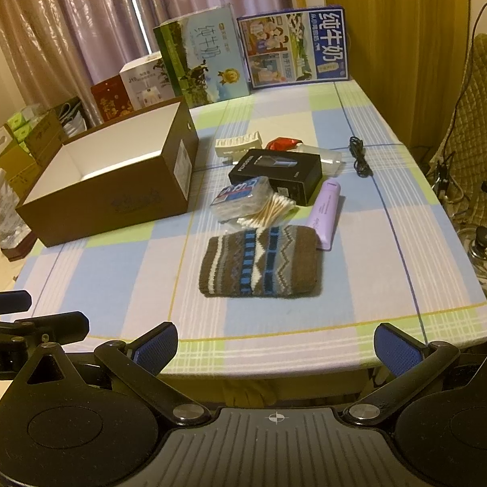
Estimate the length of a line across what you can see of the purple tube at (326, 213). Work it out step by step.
True size ≈ 3.4 cm
Edges: (311, 211), (335, 215)
Apparent size = √((335 − 311)² + (215 − 211)²) = 24 px
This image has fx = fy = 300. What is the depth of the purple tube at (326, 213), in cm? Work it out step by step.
Depth = focal length × true size / apparent size = 300 × 3.4 / 24 = 42.5 cm
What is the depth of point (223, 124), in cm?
66.0
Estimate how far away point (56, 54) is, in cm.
108.4
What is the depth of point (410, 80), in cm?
81.6
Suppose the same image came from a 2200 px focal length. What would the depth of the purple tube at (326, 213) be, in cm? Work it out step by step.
Depth = focal length × true size / apparent size = 2200 × 3.4 / 24 = 311.7 cm
